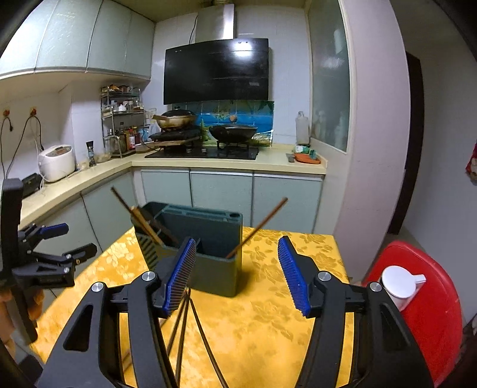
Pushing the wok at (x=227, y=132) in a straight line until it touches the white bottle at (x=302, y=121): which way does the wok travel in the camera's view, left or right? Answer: Right
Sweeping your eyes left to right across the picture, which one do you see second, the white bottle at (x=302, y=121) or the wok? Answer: The white bottle
